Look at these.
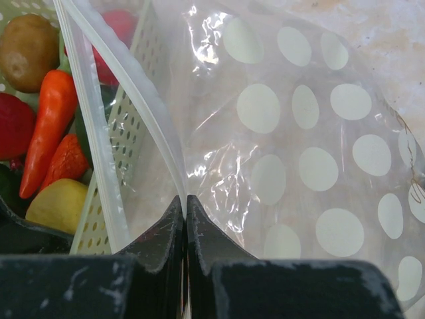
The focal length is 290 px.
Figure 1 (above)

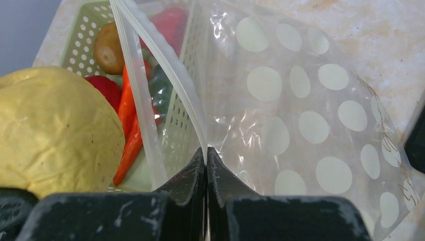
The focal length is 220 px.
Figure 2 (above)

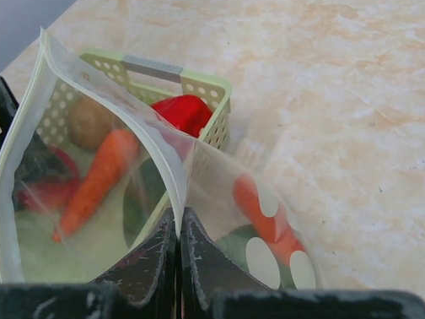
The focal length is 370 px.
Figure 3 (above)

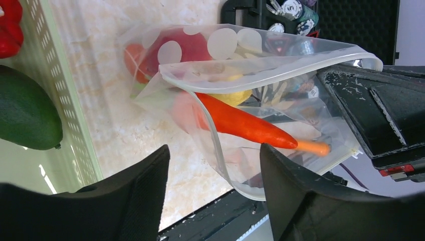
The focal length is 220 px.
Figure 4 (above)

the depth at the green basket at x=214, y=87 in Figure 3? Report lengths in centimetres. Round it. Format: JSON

{"result_cm": 38}

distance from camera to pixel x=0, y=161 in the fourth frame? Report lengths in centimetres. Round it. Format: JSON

{"result_cm": 23}

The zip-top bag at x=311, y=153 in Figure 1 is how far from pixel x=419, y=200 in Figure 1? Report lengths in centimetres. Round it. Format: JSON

{"result_cm": 10}

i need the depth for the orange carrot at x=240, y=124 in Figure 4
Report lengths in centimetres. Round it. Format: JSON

{"result_cm": 17}

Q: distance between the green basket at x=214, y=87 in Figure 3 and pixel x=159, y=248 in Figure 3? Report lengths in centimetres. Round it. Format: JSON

{"result_cm": 30}

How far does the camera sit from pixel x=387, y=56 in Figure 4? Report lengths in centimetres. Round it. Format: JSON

{"result_cm": 55}

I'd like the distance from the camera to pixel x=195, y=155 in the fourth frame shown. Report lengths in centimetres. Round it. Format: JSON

{"result_cm": 40}

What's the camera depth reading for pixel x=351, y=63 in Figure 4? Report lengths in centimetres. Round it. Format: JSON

{"result_cm": 15}

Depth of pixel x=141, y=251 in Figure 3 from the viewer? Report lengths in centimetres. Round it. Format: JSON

{"result_cm": 10}

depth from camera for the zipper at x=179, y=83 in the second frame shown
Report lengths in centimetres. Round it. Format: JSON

{"result_cm": 13}

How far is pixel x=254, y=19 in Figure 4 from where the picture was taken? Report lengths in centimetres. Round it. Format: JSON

{"result_cm": 41}

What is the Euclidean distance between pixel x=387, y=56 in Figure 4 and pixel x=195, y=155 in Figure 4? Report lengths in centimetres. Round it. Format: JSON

{"result_cm": 55}

